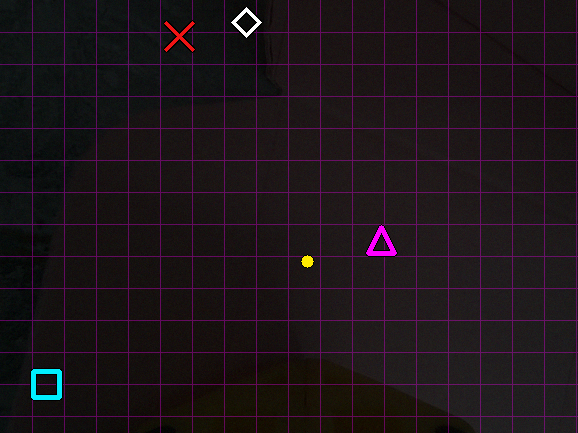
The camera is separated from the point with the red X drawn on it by 8 cm.
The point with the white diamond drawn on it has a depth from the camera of 9 cm.
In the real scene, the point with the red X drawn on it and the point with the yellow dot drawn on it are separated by 5 cm, point to point.
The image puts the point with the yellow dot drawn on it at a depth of 9 cm.
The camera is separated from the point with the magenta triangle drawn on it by 10 cm.
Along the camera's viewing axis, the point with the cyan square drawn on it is 7 cm out.
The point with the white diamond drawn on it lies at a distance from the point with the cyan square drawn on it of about 8 cm.
